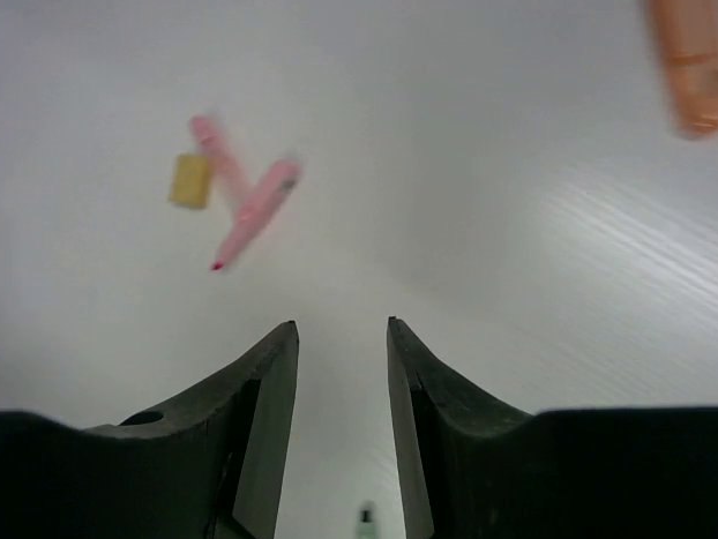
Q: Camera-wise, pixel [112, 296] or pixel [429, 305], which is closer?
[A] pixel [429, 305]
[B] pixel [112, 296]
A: A
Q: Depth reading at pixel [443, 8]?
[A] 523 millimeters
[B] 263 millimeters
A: B
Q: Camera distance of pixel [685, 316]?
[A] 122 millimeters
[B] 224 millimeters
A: B
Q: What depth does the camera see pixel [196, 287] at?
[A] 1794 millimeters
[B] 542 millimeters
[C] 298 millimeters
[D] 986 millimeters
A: C
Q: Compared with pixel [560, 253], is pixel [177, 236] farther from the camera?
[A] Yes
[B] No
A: A
